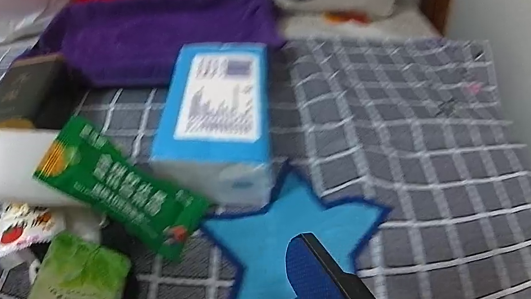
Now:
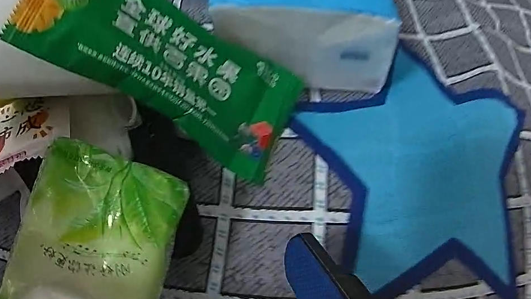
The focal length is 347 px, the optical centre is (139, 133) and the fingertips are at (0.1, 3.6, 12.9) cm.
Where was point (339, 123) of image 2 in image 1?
[231, 227]
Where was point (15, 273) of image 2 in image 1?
out of view
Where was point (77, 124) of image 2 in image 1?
[69, 222]
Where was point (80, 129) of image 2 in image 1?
[71, 226]
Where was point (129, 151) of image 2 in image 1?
[100, 240]
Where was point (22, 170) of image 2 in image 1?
[35, 248]
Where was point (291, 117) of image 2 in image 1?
[200, 223]
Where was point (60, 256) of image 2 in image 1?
[59, 294]
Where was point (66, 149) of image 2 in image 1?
[64, 239]
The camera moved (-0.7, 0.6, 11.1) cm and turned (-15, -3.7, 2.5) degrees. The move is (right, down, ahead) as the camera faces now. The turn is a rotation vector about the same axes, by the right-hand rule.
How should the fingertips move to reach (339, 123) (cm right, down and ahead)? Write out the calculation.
Match in image 1: (231, 227)
Lens distortion: too large to triangulate
Depth by eye ≈ 14.9 cm
Right of the camera ≈ 9.7 cm
Down from the camera ≈ -0.5 cm
Offset = (right, down, depth) − fingertips = (9.7, -0.5, 14.9) − (0.1, 3.6, 12.9) = (9.6, -4.1, 2.0) cm
Is that point where the fingertips would close? no
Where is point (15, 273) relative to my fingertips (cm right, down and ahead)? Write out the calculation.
Match in image 1: out of view, so can't triangulate
Depth by eye ≈ 11.5 cm
Right of the camera ≈ -4.6 cm
Down from the camera ≈ 5.1 cm
Offset = (right, down, depth) − fingertips = (-4.6, 5.1, 11.5) − (0.1, 3.6, 12.9) = (-4.7, 1.5, -1.4) cm
Is that point where the fingertips would close? maybe
